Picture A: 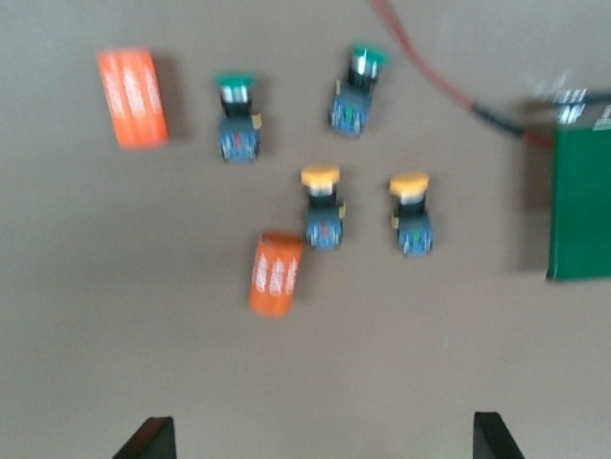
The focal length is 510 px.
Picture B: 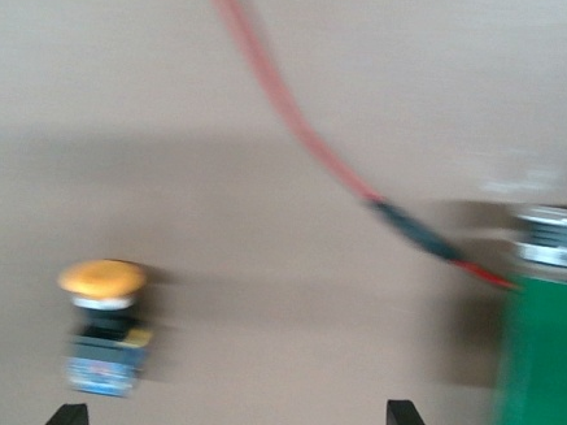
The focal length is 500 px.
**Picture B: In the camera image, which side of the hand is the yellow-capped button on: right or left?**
left

